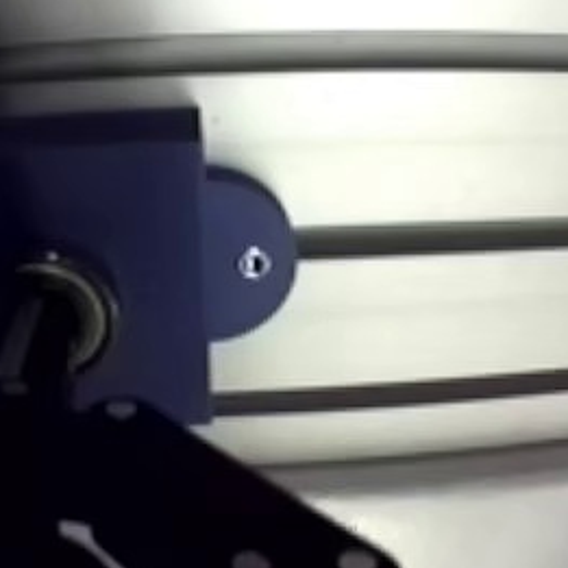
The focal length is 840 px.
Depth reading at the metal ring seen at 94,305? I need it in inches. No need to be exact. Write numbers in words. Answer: Seven inches
